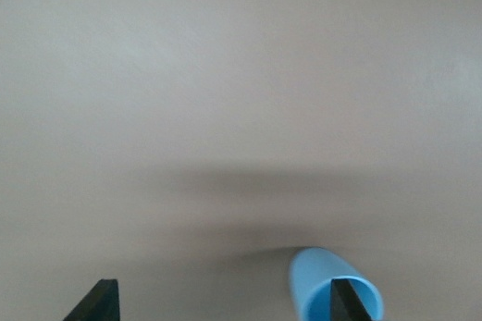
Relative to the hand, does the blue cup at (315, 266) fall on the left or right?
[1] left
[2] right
2

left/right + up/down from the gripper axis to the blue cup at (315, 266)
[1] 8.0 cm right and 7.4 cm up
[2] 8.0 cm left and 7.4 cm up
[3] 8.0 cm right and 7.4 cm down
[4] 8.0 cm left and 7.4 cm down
3

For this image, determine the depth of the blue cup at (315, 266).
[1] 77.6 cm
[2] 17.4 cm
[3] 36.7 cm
3

